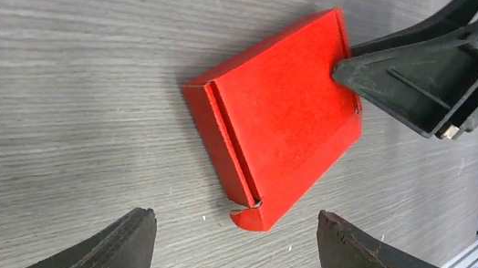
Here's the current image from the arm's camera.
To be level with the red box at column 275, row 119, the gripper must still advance 8.3 centimeters.
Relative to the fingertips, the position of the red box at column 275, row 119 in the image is higher.
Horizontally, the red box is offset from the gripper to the right.
